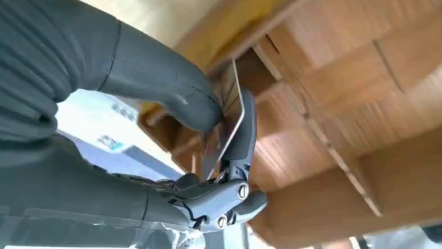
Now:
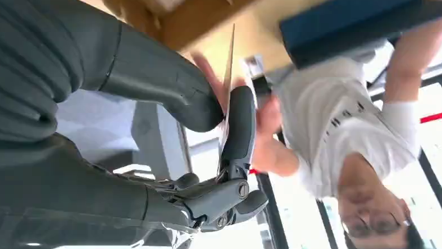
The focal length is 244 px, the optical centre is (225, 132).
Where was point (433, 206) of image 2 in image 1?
out of view
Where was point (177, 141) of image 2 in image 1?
[239, 241]
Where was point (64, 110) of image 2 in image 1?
hidden
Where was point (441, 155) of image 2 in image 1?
out of view
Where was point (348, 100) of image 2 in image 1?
out of view
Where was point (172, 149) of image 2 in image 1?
out of view
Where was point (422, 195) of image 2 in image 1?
out of view
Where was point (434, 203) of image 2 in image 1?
out of view
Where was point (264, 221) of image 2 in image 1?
out of view
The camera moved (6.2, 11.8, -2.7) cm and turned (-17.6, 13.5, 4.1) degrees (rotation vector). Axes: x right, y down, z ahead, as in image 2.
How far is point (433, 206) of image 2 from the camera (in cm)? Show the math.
In image 1: out of view, so can't triangulate
Estimated depth ≈ 246.6 cm
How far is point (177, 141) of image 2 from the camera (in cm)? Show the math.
In image 1: (239, 241)
Lens distortion: small
With the camera's turn undone = (239, 241) rotated by (17.6, -13.5, -4.1) degrees = (187, 161)
Shift in y = 161 - 141 = 20 px
Pixels from centre = 161 - 132 = 29 px
Depth = (focal length · move down - pixels from centre · move ahead) / shift = (244 · 11.8 - 29 · (-2.7)) / 20 = (2879.2 - (-78.3)) / 20 = 2957.5 / 20 = 147.9 cm
